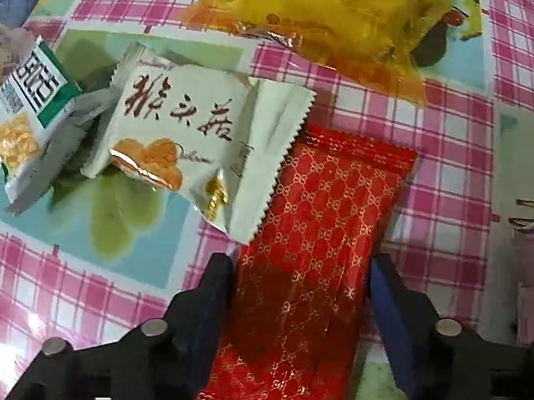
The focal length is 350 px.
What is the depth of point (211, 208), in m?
0.122
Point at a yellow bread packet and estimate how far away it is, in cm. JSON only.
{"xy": [326, 7], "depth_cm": 12.2}
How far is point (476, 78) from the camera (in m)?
0.160
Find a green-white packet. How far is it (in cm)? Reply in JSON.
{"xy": [28, 108], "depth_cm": 11.7}
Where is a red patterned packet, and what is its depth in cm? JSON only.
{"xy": [322, 238], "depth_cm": 12.0}
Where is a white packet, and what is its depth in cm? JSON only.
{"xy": [186, 130], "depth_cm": 12.5}
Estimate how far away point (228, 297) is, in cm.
11.0
